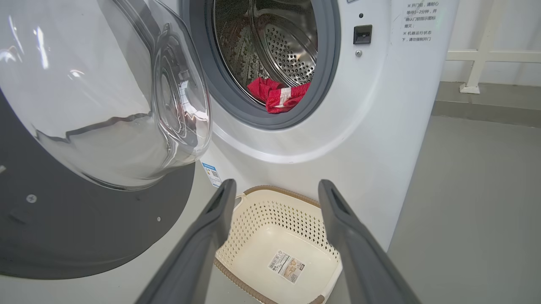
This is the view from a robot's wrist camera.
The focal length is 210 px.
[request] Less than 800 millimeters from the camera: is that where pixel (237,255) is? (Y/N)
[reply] Y
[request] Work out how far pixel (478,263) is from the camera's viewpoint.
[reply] 419 millimeters
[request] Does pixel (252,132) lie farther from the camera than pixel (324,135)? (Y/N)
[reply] Y
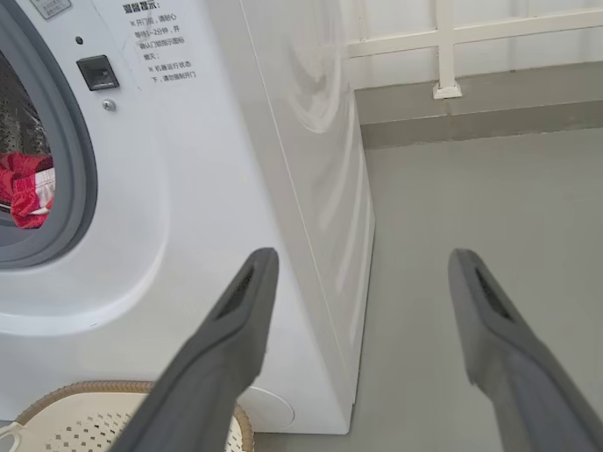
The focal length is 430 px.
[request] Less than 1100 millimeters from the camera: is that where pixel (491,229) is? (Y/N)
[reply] Y
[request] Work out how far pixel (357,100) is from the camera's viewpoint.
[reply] 1143 millimeters
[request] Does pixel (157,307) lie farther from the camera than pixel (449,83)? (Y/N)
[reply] N
